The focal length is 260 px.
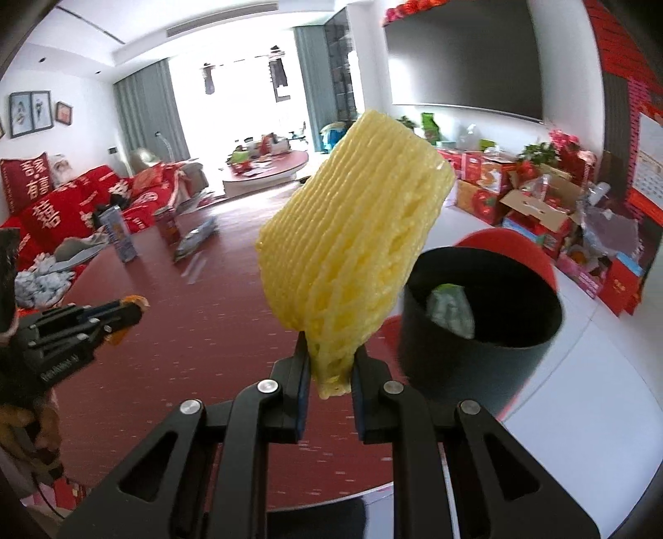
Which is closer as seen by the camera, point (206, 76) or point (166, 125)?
point (166, 125)

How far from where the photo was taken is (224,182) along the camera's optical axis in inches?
58.86

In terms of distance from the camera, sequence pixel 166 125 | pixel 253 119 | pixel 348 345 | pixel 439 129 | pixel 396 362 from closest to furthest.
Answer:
pixel 348 345 → pixel 396 362 → pixel 439 129 → pixel 166 125 → pixel 253 119

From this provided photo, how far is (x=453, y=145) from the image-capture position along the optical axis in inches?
73.56

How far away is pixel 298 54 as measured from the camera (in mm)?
2714

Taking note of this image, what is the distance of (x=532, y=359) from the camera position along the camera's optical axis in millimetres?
175

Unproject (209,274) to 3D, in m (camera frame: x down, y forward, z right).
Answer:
(0.001, 0.382, -0.191)

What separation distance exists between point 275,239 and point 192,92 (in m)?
4.66

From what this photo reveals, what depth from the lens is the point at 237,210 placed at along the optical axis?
603 mm

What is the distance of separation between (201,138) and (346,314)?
4.40 metres

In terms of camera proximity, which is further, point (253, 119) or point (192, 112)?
point (253, 119)

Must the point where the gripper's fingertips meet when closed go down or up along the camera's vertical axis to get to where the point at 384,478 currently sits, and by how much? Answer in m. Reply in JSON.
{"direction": "down", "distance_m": 0.109}

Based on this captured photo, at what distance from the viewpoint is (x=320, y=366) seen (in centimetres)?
9.5

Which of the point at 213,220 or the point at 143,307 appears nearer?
the point at 143,307

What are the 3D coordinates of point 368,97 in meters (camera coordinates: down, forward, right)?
(-2.211, 2.625, 0.512)

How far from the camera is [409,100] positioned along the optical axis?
6.939 feet

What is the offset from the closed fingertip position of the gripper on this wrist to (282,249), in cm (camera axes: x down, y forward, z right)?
(-4.8, -1.4, -2.2)

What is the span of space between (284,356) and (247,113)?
4838mm

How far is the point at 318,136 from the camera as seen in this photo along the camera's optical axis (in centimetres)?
353.1

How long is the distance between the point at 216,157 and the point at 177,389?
4.34 meters

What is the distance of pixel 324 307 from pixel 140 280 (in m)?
0.49

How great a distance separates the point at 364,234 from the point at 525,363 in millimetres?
217

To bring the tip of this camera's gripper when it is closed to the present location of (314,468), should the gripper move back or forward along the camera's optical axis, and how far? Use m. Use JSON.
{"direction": "forward", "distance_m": 0.021}

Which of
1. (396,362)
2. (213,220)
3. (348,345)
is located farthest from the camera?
(213,220)

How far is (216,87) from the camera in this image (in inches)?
129.08

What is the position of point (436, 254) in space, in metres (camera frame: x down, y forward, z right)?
(-0.027, 0.337, 0.152)

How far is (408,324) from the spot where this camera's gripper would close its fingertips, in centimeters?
13.8
